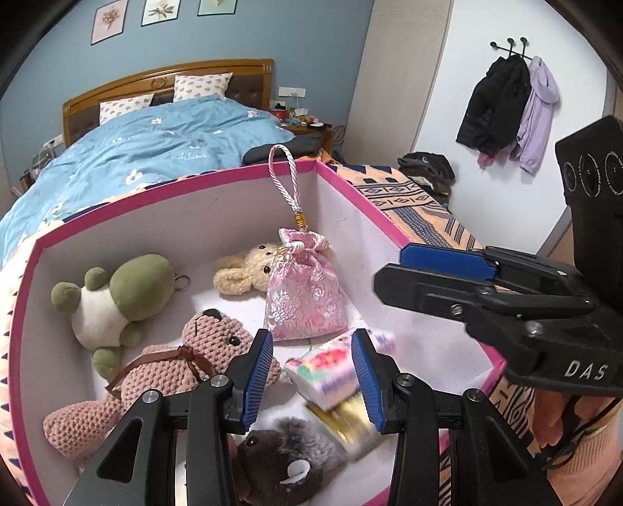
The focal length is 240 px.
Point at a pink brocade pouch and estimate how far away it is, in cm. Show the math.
Pixel: (306, 295)
Opposite edges: (291, 155), (307, 338)
Apparent size = √((307 − 291)² + (338 − 155)²) = 184 px
Actual size ≈ 15.1 cm
Depth = focal length × actual size / apparent size = 240 × 15.1 / 184 = 19.7 cm
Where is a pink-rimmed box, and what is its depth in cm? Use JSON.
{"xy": [218, 177], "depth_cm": 18.1}
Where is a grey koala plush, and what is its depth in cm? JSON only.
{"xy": [288, 455], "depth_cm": 10.1}
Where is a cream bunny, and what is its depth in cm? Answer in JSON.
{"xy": [241, 272], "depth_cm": 21.9}
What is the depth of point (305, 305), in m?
0.19
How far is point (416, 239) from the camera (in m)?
0.35
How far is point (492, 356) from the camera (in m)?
0.11
